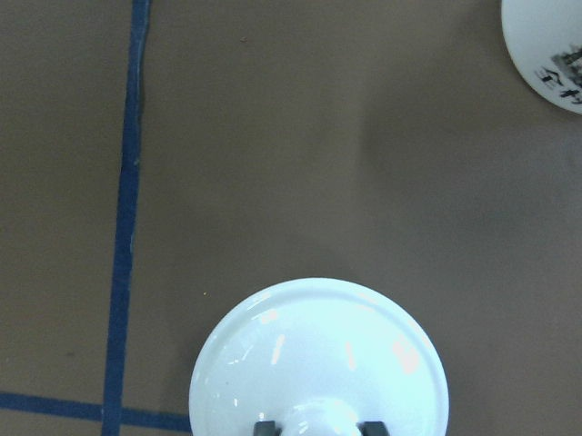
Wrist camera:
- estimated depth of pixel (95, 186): 0.209 m
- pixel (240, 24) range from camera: 0.201 m
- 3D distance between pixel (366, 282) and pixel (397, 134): 0.074 m
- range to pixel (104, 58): 0.204 m
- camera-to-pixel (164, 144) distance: 0.207 m
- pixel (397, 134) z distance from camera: 0.205 m
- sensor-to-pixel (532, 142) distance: 0.204 m
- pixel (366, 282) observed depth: 0.211 m
